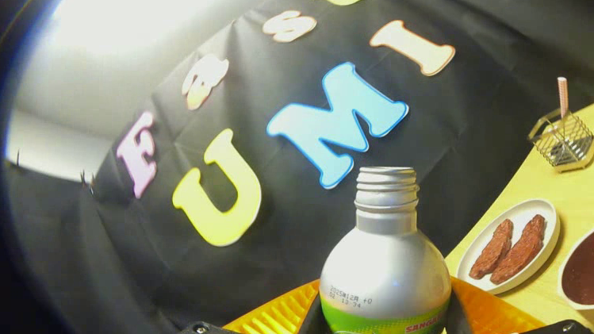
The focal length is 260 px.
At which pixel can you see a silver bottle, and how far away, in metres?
(385, 278), 0.089 metres

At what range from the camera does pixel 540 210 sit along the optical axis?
254 mm

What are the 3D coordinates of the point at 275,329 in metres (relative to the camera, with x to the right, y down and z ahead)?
(-0.016, 0.074, 0.088)

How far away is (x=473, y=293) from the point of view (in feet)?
0.291

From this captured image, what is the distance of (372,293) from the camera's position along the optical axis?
0.088 m

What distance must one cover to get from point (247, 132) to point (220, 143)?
99 mm

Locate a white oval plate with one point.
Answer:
(543,252)

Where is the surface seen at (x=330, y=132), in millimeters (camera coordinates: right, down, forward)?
(85, -105, 677)

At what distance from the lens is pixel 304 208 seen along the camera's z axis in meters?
0.640

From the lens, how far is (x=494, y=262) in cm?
23.6

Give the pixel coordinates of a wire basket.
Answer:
[565,142]

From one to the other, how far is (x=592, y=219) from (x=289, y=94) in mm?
783

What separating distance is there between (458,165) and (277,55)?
2.344 feet

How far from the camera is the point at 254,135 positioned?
75.3 cm

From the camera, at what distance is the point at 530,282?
0.182m

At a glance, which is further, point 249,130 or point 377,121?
point 249,130

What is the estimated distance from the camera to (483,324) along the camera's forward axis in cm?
6.3

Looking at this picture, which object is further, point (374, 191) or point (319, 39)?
point (319, 39)

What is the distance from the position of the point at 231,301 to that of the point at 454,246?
0.627 m

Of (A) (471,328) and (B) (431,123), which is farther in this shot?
(B) (431,123)
